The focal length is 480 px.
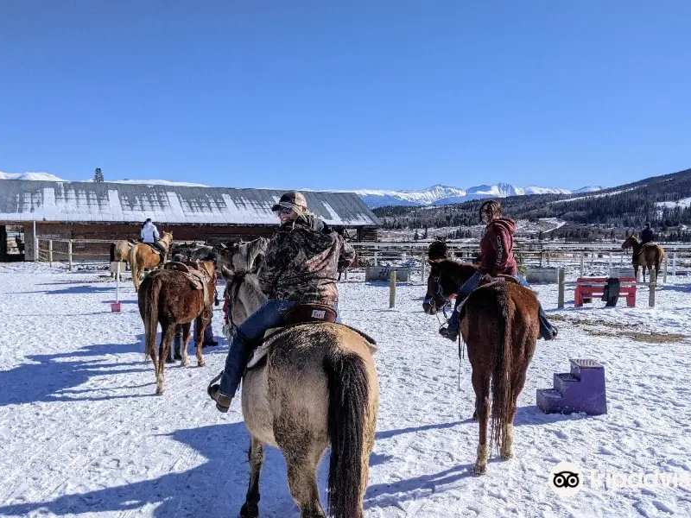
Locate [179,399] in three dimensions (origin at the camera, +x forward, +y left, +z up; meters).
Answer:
(6.24, 2.15, -1.81)

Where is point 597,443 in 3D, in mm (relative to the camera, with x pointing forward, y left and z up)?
(4821, -2556, -1872)

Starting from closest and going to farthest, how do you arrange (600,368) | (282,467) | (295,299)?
(295,299), (282,467), (600,368)

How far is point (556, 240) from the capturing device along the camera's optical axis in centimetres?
5549

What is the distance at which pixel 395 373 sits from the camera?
7.44 m

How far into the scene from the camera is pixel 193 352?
8889mm

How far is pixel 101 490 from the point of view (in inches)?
158

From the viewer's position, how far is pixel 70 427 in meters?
5.32

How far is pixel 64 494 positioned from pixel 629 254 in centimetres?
3512

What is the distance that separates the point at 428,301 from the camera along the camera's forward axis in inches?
244

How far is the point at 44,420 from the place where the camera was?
18.1 feet

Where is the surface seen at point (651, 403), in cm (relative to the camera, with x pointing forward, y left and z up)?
(593, -383, -181)

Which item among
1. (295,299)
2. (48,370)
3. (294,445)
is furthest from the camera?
(48,370)

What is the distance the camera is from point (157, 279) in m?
6.58

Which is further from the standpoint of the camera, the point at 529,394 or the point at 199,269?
the point at 199,269

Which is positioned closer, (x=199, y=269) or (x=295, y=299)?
(x=295, y=299)

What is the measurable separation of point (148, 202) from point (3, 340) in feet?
85.7

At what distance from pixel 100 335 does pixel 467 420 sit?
790cm

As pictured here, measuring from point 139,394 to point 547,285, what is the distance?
16643 millimetres

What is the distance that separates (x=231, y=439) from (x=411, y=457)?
1.89 metres

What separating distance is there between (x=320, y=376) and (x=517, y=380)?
265cm

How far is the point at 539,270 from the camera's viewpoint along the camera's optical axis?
19.7 m

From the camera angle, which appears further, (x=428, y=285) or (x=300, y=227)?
(x=428, y=285)
